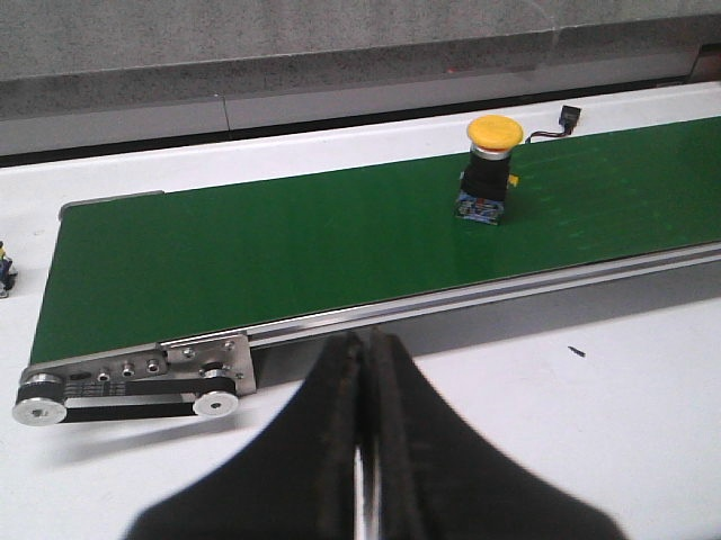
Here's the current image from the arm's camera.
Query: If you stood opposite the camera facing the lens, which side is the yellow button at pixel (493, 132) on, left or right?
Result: left
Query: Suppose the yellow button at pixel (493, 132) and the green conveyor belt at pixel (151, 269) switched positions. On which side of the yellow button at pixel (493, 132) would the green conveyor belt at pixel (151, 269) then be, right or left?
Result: right
